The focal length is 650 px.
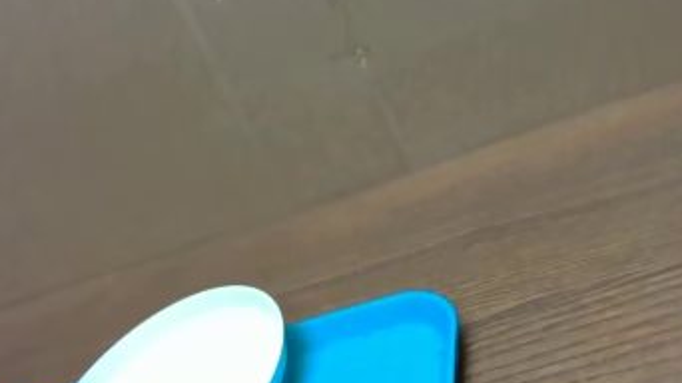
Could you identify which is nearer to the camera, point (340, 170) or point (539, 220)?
point (539, 220)

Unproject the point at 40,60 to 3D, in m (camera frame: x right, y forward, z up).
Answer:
(-0.296, 0.674, 0.130)

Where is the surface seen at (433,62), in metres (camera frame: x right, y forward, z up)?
(0.084, 0.576, 0.116)

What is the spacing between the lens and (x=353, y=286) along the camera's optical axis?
0.50m

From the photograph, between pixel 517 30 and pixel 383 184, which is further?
pixel 383 184

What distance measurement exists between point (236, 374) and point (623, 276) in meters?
0.27

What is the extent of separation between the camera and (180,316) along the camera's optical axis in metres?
0.52

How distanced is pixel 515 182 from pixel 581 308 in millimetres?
175

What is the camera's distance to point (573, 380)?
319 millimetres

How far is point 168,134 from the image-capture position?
0.68 m

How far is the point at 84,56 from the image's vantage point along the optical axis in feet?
2.16

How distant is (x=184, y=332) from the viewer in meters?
0.52

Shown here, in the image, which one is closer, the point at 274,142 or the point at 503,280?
the point at 503,280

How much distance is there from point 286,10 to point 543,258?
323mm

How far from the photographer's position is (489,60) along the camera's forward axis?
0.56 m

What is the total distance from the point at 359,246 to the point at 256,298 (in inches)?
4.22

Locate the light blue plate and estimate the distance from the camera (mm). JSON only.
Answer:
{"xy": [186, 368], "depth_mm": 493}

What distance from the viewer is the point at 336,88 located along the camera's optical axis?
61.1 centimetres
